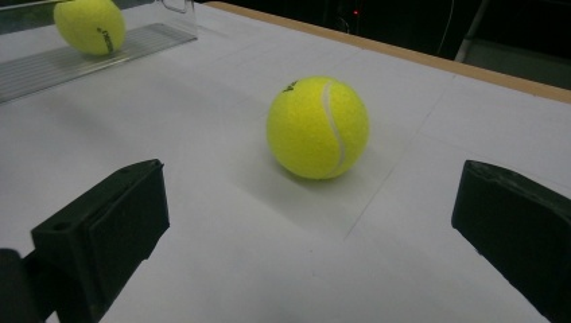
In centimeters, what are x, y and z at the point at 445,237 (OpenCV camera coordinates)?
(9.5, 4.4, 17.1)

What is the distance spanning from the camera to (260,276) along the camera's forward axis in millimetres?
149

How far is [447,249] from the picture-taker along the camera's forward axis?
165 millimetres

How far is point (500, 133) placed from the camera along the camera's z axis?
25.3 cm

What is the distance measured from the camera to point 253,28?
0.434 m

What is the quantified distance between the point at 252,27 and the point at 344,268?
0.392 metres

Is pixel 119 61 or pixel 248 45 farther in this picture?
pixel 248 45

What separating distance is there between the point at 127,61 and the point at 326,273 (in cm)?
32.3

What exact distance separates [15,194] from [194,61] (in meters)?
0.219

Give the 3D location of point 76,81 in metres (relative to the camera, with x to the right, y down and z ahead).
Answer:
(-0.211, -0.082, 0.293)

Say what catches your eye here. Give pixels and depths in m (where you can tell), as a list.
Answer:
- yellow tennis ball (317, 128): 0.161 m
- clear plastic tray (69, 69)

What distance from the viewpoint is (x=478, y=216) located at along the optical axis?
8.1cm

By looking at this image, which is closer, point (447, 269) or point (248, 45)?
point (447, 269)

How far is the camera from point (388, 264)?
15.7cm

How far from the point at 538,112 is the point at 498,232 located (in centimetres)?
29.0

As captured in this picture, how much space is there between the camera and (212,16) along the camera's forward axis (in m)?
0.470

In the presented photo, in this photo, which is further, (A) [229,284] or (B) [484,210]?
(A) [229,284]

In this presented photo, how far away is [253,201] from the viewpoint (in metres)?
0.187
